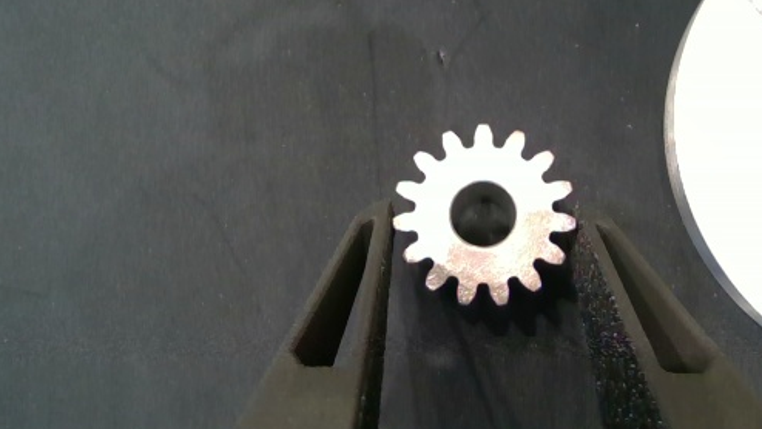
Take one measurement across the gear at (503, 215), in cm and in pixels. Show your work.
Actual size ≈ 3.8 cm
Edge pixels: (411, 211), (573, 218)
Size in the image = √((573 − 411)² + (218 − 211)²) = 162 px
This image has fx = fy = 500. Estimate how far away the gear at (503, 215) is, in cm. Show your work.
Distance = focal length × actual size ÷ size in the image = 500 × 3.8 ÷ 162 = 11.7 cm
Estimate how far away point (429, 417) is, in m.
0.137
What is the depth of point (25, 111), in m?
0.150
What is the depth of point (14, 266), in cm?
14.7
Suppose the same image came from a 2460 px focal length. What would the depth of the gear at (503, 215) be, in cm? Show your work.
Distance = focal length × actual size ÷ size in the image = 2460 × 3.8 ÷ 162 = 57.7 cm
